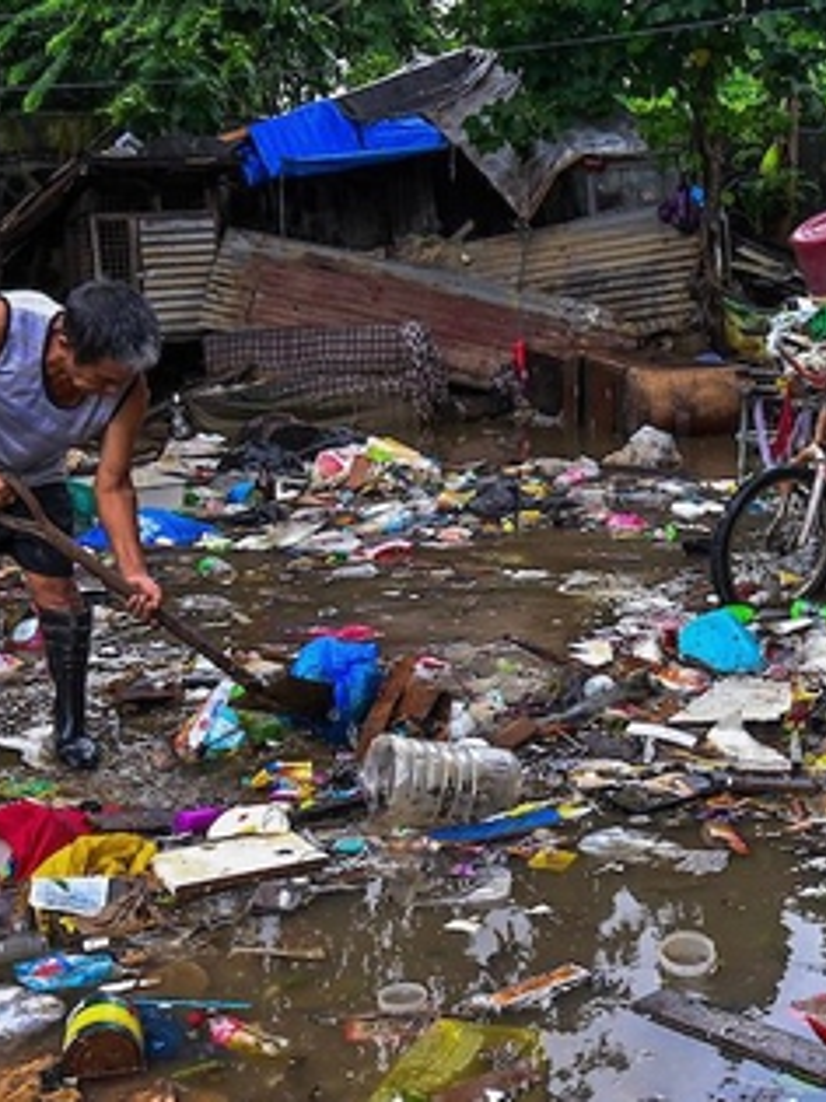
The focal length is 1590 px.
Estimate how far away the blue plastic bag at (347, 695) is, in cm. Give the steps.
Endpoints: (335, 634), (335, 742)
True span ~ 31.9 cm
Span in the image = 742 - 634 = 108 px
Distance = focal length * true span / span in the image = 1590 * 31.9 / 108 = 469.6 cm
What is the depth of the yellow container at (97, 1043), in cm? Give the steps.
Endpoints: (60, 1042), (146, 1042)
True span ~ 15.0 cm
Span in the image = 146 - 60 = 86 px
Distance = focal length * true span / span in the image = 1590 * 15.0 / 86 = 277.3 cm
